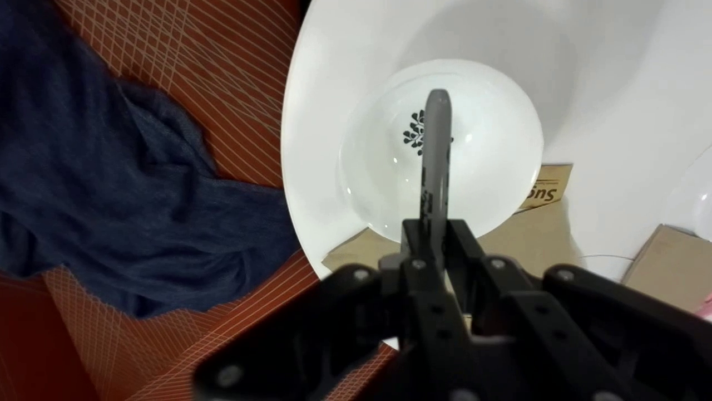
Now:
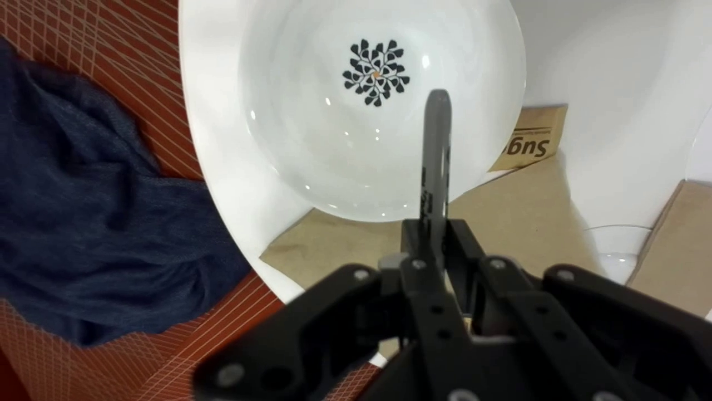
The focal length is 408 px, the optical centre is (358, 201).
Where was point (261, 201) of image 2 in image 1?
[327, 219]
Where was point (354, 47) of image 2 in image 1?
[414, 114]
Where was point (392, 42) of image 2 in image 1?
hidden
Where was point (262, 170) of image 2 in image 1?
[332, 196]
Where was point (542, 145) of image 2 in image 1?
[550, 192]
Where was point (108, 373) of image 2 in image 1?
[151, 343]
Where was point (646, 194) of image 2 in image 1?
[630, 233]
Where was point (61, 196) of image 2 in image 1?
[136, 190]
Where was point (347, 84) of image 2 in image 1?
[405, 140]
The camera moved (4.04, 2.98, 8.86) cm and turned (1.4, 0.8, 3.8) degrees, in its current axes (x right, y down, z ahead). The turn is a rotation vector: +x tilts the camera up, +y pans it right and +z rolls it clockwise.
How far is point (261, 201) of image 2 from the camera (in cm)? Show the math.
Same point in image 1: (327, 219)
Lens distortion: small
With the camera's turn undone = (327, 219) rotated by (-1.4, -0.8, -3.8) degrees = (323, 231)
Disparity in x = 323 - 261 = 62 px
Pixels from centre = 323 - 358 = -35 px
Depth = (focal length * move right - pixels from centre * move ahead) / disparity = (408 * 4.04 - (-35) * 8.86) / 62 = (1648.32 - (-310.1)) / 62 = 1958.42 / 62 = 31.6 cm
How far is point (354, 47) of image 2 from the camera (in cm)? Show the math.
Same point in image 1: (414, 114)
Lens distortion: small
With the camera's turn undone = (414, 114) rotated by (-1.4, -0.8, -3.8) degrees = (402, 121)
Disparity in y = 121 - 47 = 74 px
Pixels from centre = 121 - 201 = -80 px
Depth = (focal length * move down - pixels from centre * move ahead) / disparity = (408 * 2.98 - (-80) * 8.86) / 74 = (1215.84 - (-708.8)) / 74 = 1924.64 / 74 = 26.0 cm
